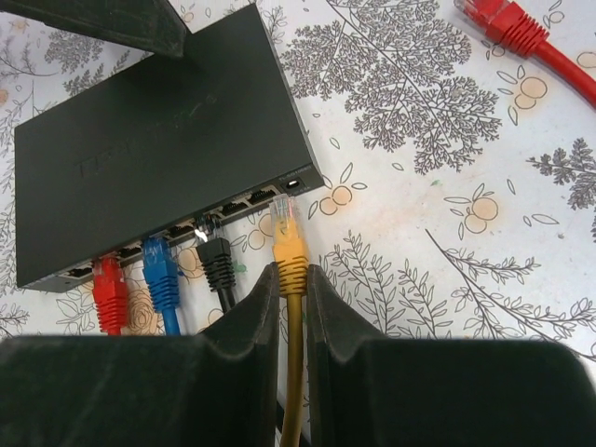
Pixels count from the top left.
Prompt: Depth to the surface at x=303, y=187, please. Roughly is fine.
Response: Roughly 17cm.

Prompt: Does the surface at x=70, y=224 lie beyond 33cm of the camera? (yes/no)
Response: No

Prompt: Looking from the camera, how much further away is the surface at x=132, y=270 than the surface at x=421, y=300? Roughly is fine.
Response: Around 4cm deeper.

